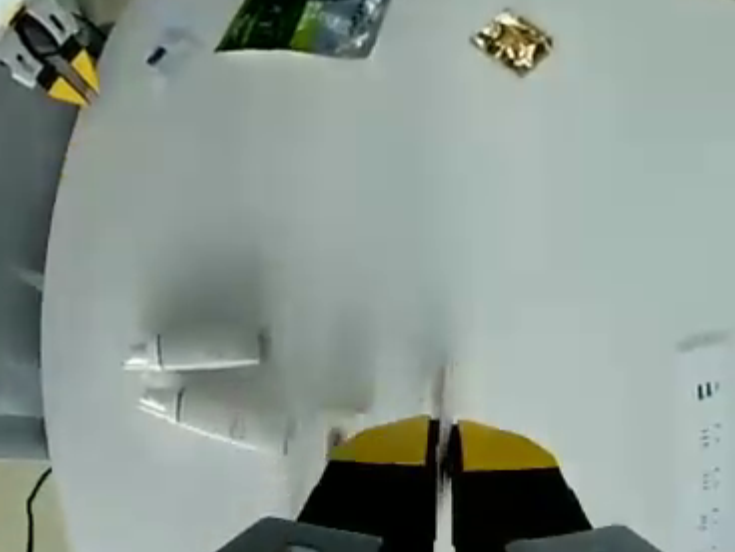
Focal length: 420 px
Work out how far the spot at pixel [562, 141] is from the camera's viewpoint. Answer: Around 30.4 cm.
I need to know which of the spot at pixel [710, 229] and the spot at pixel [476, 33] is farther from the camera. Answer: The spot at pixel [476, 33] is further away.
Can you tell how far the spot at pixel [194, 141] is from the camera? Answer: The camera is 33.2 cm from the spot at pixel [194, 141].
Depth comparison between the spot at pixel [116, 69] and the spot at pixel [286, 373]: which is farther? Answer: The spot at pixel [116, 69] is further.
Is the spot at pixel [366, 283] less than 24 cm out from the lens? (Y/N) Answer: N
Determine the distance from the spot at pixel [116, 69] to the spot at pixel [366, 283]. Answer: Straight line: 36.3 cm.
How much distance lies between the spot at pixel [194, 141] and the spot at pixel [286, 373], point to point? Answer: I'd say 20.7 cm.
